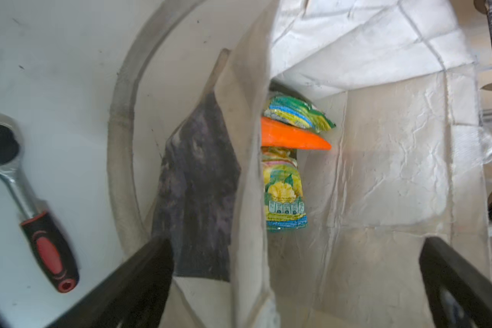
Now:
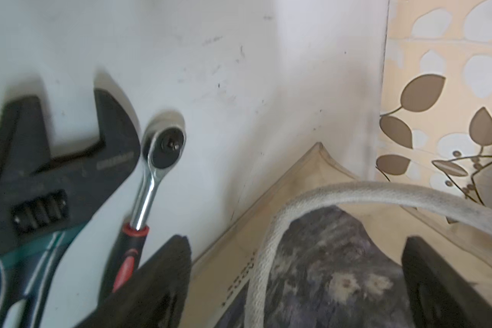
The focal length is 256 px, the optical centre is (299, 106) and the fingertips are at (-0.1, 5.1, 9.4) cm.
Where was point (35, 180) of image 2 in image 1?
out of view
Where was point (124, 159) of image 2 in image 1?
out of view
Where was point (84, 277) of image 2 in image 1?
[22, 273]
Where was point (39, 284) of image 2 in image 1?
out of view
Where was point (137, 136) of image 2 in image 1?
out of view
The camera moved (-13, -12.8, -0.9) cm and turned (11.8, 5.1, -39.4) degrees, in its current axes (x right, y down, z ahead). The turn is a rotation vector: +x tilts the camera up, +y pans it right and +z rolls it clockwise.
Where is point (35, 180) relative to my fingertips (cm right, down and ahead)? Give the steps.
In image 1: out of view, so can't triangulate
Depth by eye: about 13.7 cm
Right of the camera: about -14.2 cm
Down from the camera: about 3.7 cm
Offset = (right, down, depth) - fingertips = (-14.2, 3.7, 13.7) - (-0.1, 5.1, 9.4) = (-14.1, -1.4, 4.3) cm
Is that point where the fingertips would close? no
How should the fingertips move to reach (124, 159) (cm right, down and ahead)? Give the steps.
In image 1: out of view, so can't triangulate
Depth by eye: about 17.1 cm
Right of the camera: about -11.7 cm
Down from the camera: about 3.3 cm
Offset = (right, down, depth) - fingertips = (-11.7, 3.3, 17.1) - (-0.1, 5.1, 9.4) = (-11.6, -1.8, 7.7) cm
Is that point where the fingertips would close? no
